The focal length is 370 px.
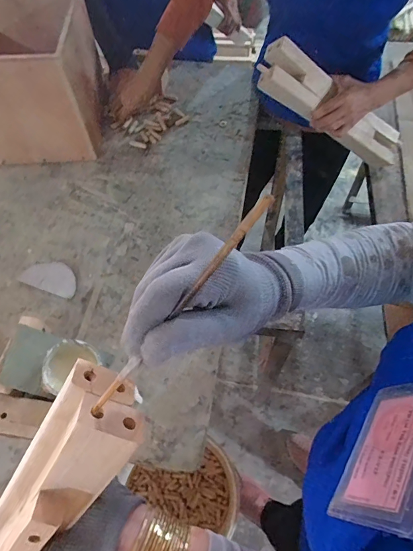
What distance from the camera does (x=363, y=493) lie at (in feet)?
0.747

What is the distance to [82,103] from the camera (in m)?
0.771

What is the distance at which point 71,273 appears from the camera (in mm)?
697

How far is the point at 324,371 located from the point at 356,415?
1159mm

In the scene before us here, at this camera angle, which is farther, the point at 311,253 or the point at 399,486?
the point at 311,253

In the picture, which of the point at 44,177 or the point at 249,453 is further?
the point at 249,453

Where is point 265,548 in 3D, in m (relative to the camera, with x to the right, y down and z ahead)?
(0.174, 0.810, 1.104)

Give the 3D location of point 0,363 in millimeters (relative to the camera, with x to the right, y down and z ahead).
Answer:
(-310, 133, 562)

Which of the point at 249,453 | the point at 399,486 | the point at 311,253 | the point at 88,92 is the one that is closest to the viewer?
the point at 399,486

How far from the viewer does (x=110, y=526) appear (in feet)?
0.923

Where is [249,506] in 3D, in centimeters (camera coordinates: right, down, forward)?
(13.3, 70.6, 113.5)

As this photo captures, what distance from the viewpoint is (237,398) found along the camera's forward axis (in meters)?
1.333

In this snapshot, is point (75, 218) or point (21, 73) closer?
point (21, 73)

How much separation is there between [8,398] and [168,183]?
51.4cm

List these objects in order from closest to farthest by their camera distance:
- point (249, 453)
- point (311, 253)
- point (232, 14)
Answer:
point (311, 253) < point (232, 14) < point (249, 453)

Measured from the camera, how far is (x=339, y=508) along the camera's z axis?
23.5 centimetres

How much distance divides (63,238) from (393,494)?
27.21 inches

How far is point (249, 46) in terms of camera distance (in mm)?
1884

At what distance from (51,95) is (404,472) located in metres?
0.785

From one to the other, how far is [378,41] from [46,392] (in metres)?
1.215

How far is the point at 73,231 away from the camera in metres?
0.750

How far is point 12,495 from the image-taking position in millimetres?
311

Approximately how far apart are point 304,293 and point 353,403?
131mm
